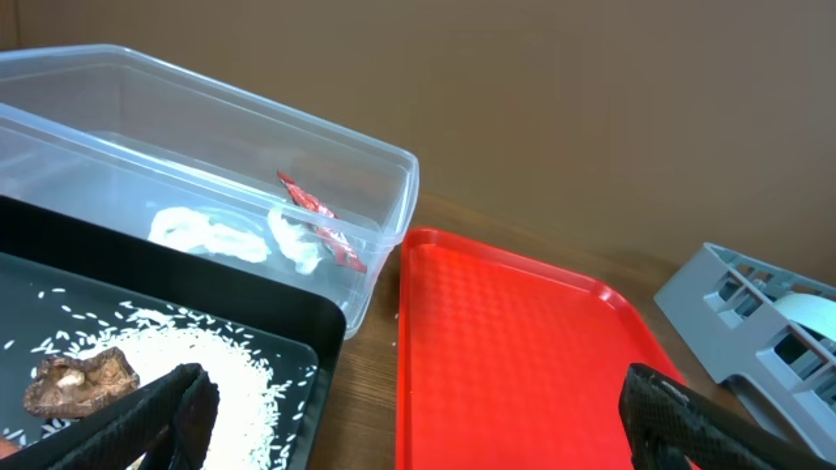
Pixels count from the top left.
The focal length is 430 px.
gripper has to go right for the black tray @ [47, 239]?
No.
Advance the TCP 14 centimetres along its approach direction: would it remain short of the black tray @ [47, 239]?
Yes.
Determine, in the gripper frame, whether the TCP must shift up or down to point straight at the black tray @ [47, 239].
Down.
